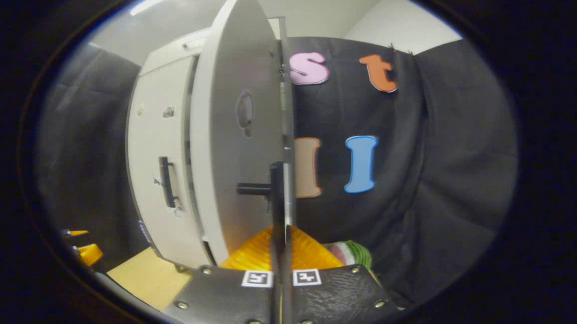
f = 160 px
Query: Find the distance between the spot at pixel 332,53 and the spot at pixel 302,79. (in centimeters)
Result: 25
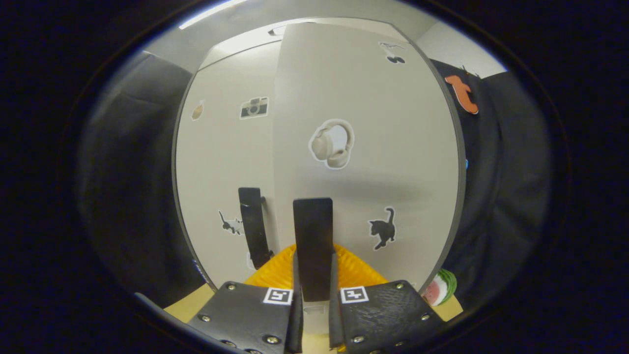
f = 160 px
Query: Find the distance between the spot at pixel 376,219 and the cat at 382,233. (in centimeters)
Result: 3
